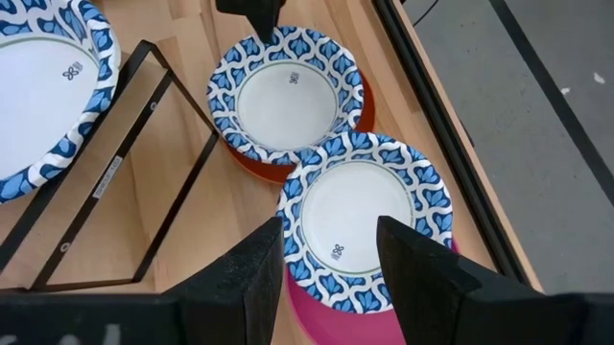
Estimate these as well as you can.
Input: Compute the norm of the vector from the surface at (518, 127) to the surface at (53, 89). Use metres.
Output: I'd say 1.576 metres.
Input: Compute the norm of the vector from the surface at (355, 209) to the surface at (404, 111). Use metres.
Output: I'd say 0.158 metres.
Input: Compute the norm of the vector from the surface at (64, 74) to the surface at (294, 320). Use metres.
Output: I'd say 0.325 metres.
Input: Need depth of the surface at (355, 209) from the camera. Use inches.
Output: Somewhere near 14.3 inches.
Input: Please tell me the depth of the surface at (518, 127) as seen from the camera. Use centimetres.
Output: Around 134.2 centimetres.
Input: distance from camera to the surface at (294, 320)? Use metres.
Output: Estimated at 0.350 metres.
